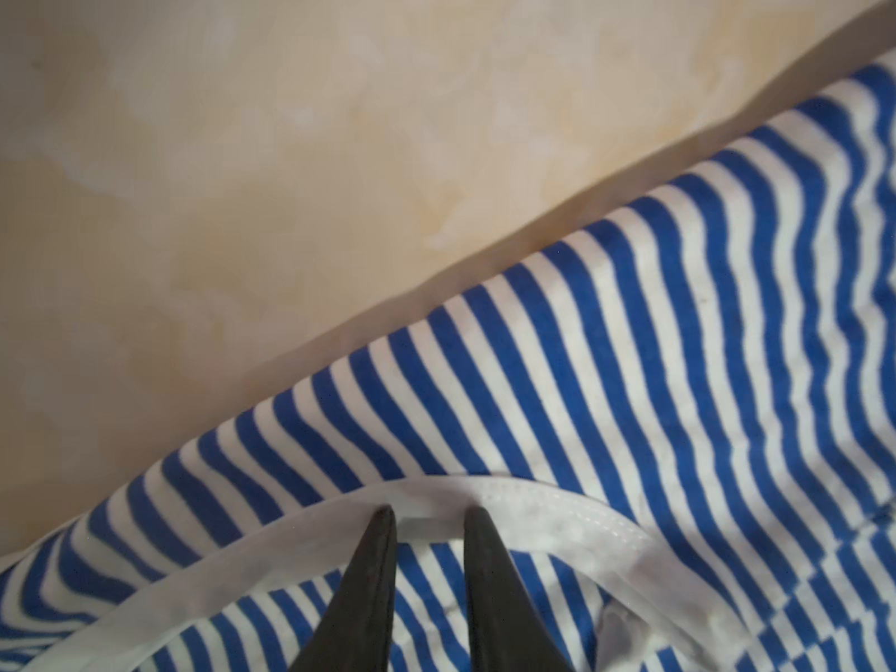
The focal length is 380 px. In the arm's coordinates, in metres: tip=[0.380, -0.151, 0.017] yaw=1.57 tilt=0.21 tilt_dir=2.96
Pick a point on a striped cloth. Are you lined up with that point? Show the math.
Striped cloth: at (702, 367)
Where the gripper would land: (422, 538)
Gap right in the image ≈ 0.063 m
Gap up in the image ≈ 0.043 m
Image right, in the arm's axes = (cos(yaw), sin(yaw)) = (cos(1.57), sin(1.57)) = (0.001, 1.000)
Image up, in the arm's axes = (-sin(yaw), cos(yaw)) = (-1.000, 0.001)
Move = gap right * image right + gap up * image up = 0.063 * (0.001, 1.000) + 0.043 * (-1.000, 0.001) = (-0.043, 0.063) m
New position = tip + move = (0.380, -0.151) + (-0.043, 0.063) = (0.337, -0.088) m
Length of the move = sqrt((-0.043)^2 + 0.063^2) = 0.076 m
Lined up (within 0.02 m)? 0.076 >= 0.02, so no
